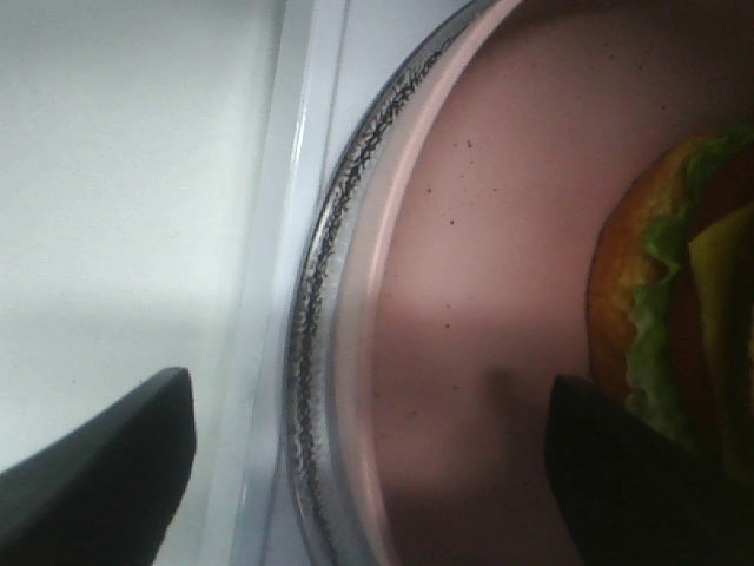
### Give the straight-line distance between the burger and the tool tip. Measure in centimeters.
8.2 cm

